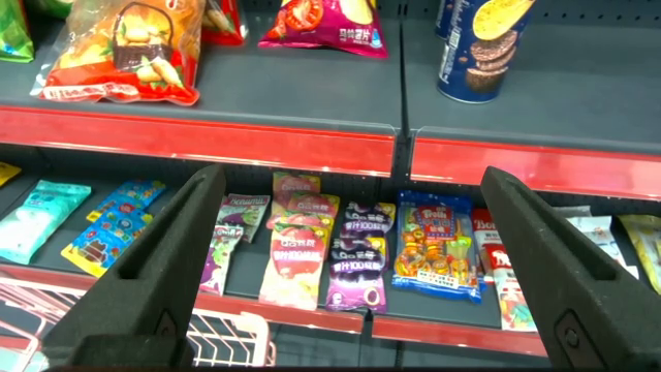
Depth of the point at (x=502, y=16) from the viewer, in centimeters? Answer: I'd say 30.3 centimeters.
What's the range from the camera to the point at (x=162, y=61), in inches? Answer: That's 13.9 inches.
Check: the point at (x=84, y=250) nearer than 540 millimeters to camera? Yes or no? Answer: No.
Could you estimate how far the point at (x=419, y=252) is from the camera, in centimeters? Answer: It's roughly 67.1 centimeters from the lens.
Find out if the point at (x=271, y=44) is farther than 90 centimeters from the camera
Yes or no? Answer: No.
